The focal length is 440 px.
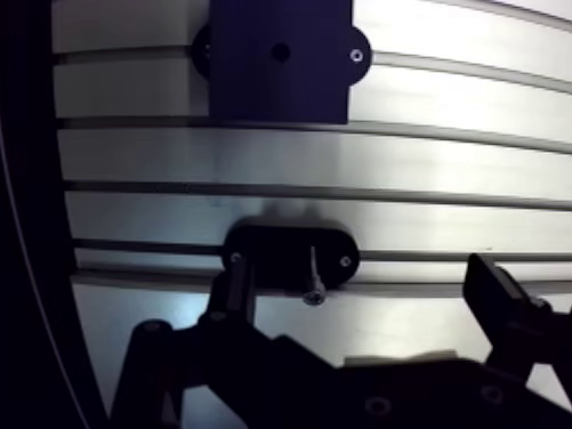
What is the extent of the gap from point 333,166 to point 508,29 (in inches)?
6.64

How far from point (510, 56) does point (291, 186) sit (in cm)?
19.3

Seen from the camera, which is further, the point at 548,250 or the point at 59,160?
the point at 548,250

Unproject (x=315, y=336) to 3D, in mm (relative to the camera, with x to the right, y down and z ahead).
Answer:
(25, 101, 354)

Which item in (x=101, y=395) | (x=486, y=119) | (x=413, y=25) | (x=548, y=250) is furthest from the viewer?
(x=101, y=395)

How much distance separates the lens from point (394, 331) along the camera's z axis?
353 millimetres

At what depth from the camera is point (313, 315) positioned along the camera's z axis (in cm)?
34.6

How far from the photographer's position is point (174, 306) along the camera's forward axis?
0.340 metres

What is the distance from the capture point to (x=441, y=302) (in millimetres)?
343

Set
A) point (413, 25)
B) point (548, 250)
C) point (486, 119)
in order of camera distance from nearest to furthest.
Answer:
point (413, 25), point (486, 119), point (548, 250)

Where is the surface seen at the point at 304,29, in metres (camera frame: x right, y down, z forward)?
(0.009, -0.095, 0.211)

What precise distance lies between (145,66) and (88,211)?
0.403 feet

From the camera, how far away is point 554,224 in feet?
1.075

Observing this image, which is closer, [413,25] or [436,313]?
[413,25]

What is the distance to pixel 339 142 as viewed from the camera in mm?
304

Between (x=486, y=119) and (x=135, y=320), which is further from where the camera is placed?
(x=135, y=320)

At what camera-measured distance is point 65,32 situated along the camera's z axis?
270 millimetres

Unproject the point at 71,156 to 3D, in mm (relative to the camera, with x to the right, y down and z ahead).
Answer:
(-164, -44, 305)

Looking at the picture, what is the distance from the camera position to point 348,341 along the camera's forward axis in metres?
0.356

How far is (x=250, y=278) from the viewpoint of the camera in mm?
150

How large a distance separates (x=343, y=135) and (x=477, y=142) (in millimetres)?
105

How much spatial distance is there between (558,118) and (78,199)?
38.6 centimetres

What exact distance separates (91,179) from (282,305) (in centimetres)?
17.9
